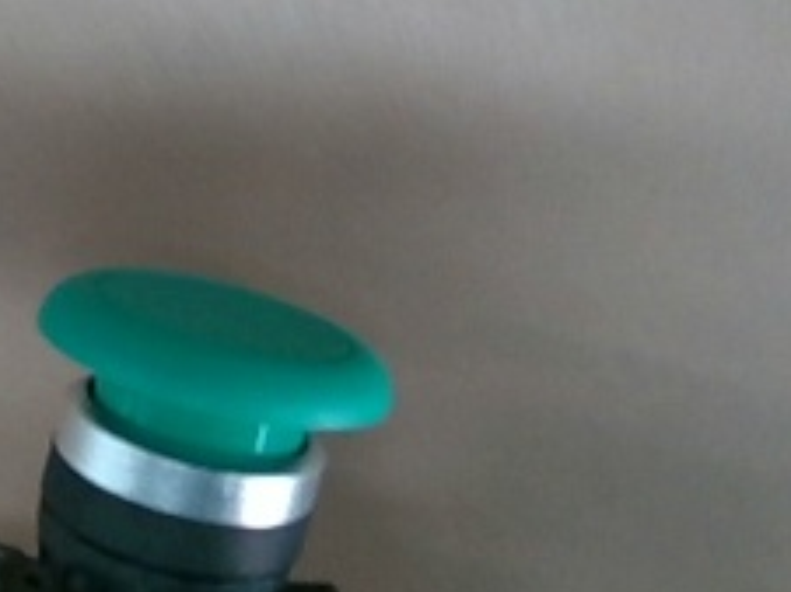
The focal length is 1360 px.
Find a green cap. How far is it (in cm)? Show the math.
Pixel: (211, 373)
Endpoints: (42, 331), (382, 416)
Span in the image = √((382 - 42)² + (416 - 331)²) = 350 px
True span ≈ 3.8 cm
Distance from the camera = focal length × true span / span in the image = 1360 × 3.8 / 350 = 14.8 cm
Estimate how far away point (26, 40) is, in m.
0.202
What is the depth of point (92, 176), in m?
0.204
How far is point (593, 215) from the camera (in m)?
0.200
